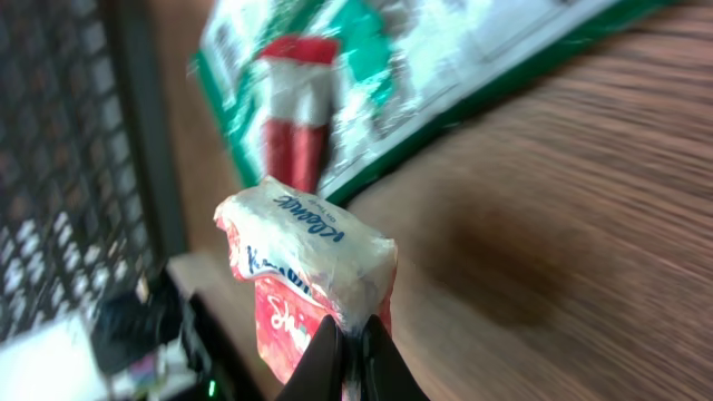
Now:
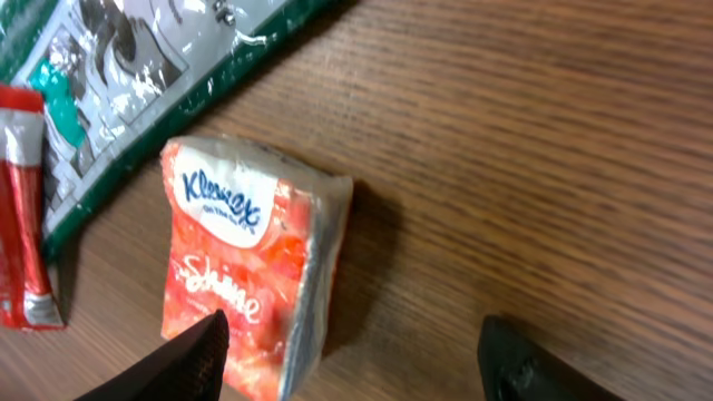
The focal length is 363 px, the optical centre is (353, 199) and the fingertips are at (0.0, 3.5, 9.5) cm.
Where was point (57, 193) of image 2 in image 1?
[340, 159]
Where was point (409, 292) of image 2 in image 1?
out of view
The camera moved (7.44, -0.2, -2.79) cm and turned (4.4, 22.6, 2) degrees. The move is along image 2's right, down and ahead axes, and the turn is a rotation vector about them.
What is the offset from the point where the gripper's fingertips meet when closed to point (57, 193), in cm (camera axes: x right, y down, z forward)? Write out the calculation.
Match in image 1: (340, 159)
Lens distortion: small
Without the rotation = (340, 159) rotated by (-4.4, -22.6, -2) degrees = (186, 188)
Shift in x = 186 − 57 = 129 px
Pixels from centre = 186 − 353 = -167 px
Depth = (focal length × move right − pixels from centre × move ahead) ÷ shift = (363 × 7.44 − (-167) × (-2.79)) ÷ 129 = (2700.72 − 465.93) ÷ 129 = 2234.79 ÷ 129 = 17.3 cm
Right of the camera ≈ -14.3 cm
Down from the camera ≈ -0.3 cm
From the fingertips = (right, down, depth) − fingertips = (-14.3, -0.3, 17.3) − (0.0, 3.5, 9.5) = (-14.3, -3.8, 7.8) cm
Between the fingers? no
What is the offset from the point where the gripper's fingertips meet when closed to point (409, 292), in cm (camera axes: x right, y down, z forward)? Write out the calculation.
Match in image 1: out of view, so can't triangulate
Estimated depth ≈ 10.9 cm
Right of the camera = (x − centre x) × depth ÷ focal length = (409 − 353) × 10.9 ÷ 363 = 1.7 cm
Down from the camera = (y − centre y) × depth ÷ focal length = (292 − 199) × 10.9 ÷ 363 = 2.8 cm
From the fingertips = (right, down, depth) − fingertips = (1.7, 2.8, 10.9) − (0.0, 3.5, 9.5) = (1.7, -0.7, 1.4) cm
Between the fingers? no
